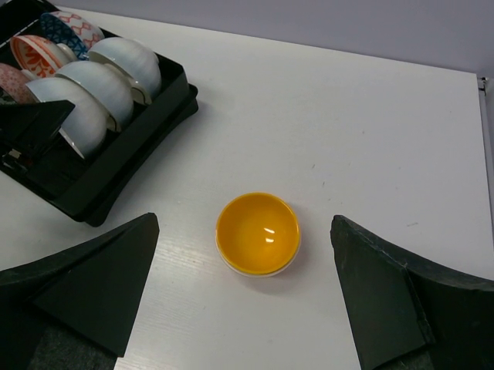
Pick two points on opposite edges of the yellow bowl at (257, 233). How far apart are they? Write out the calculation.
Real size ≈ 11.2 cm
Edge pixels: (215, 234), (299, 234)
Apparent size = 299 − 215 = 84 px
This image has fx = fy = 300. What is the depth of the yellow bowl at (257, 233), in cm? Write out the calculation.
Depth = focal length × real size / apparent size = 300 × 11.2 / 84 = 40.0 cm
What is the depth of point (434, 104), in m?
0.581
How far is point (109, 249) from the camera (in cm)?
10.1
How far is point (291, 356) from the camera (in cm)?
39.8
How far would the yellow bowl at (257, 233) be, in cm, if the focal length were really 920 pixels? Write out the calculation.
Depth = focal length × real size / apparent size = 920 × 11.2 / 84 = 122.7 cm
